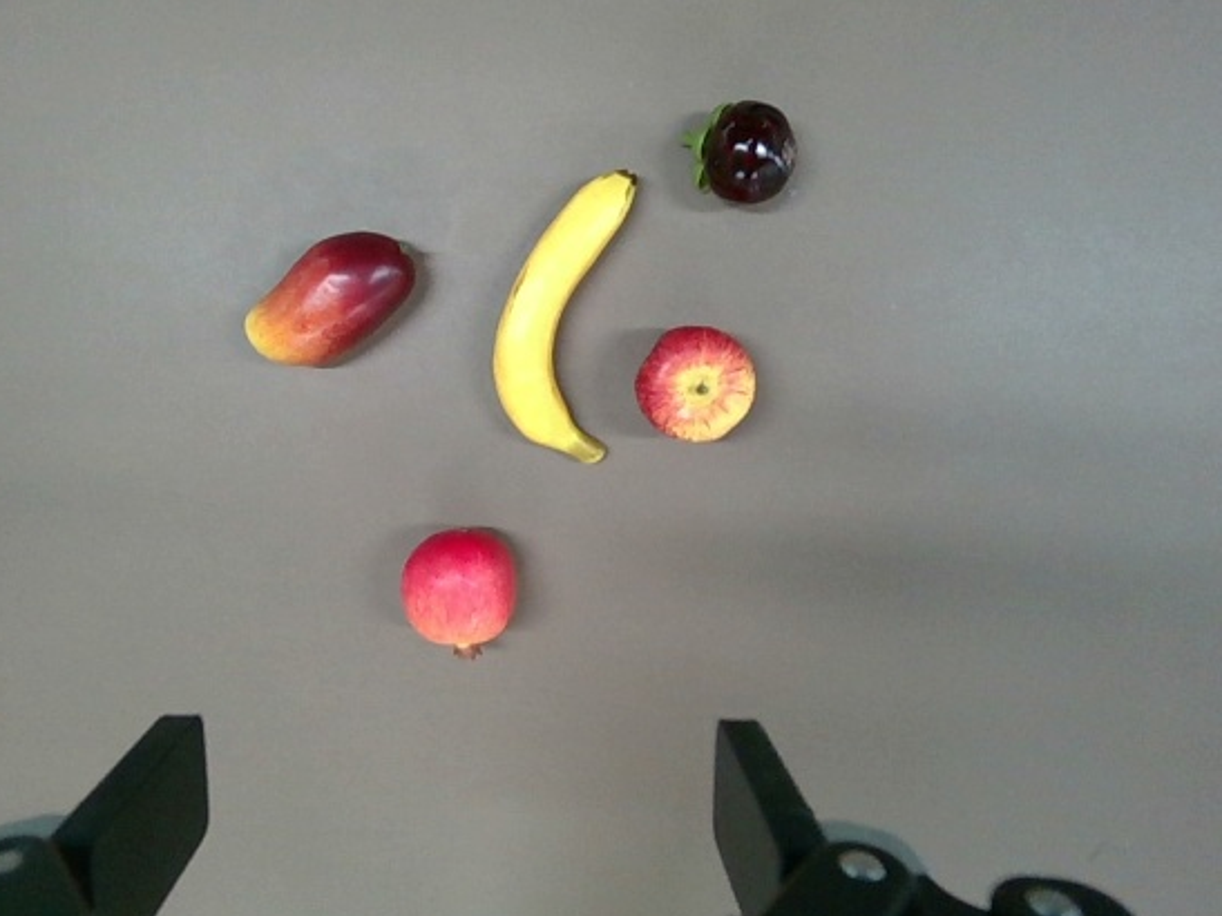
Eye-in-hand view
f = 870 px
1. Quick one: is the apple near (698, 371) under 4 in wide? Yes or no?
yes
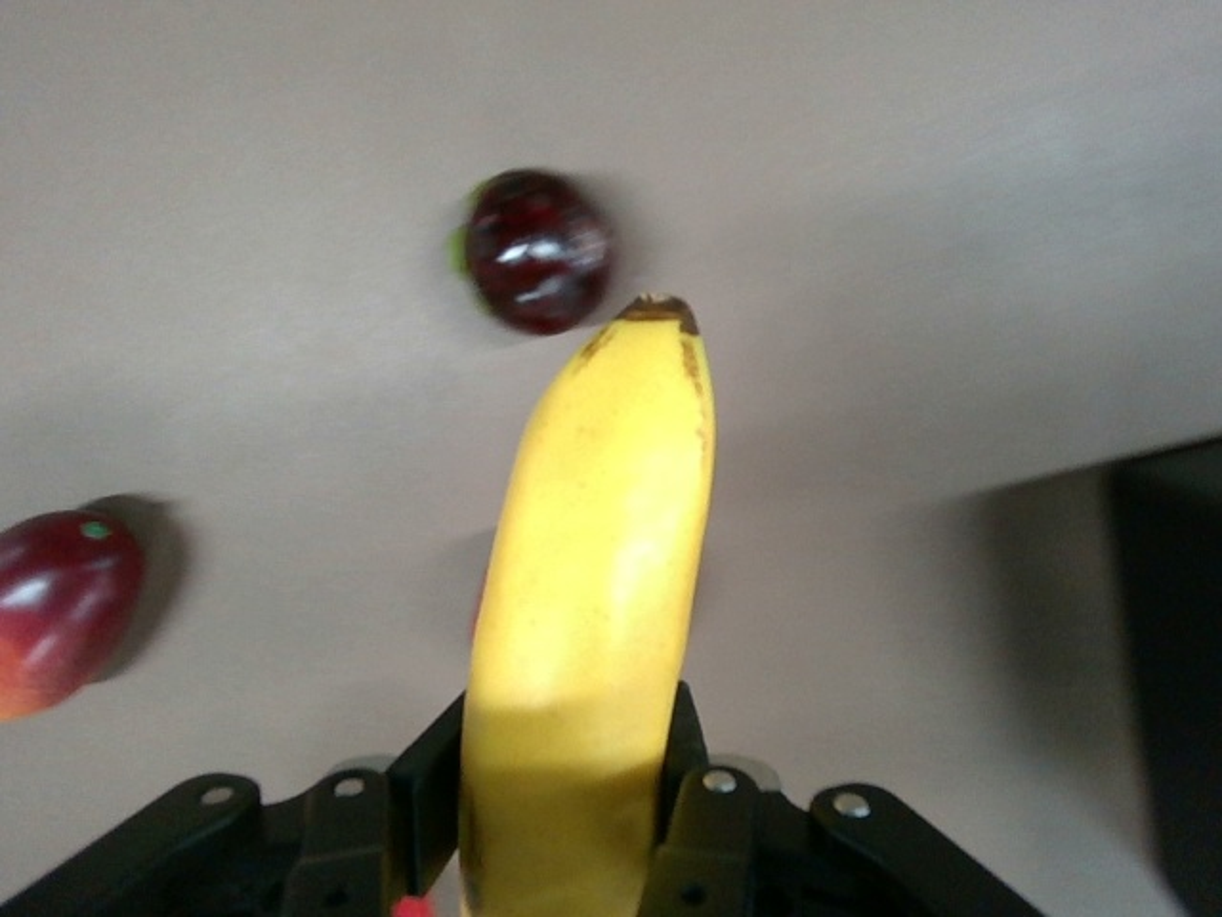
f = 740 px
2. Quick one: is the dark red fruit near (537, 243) under 0.9 in wide? Yes or no?
no
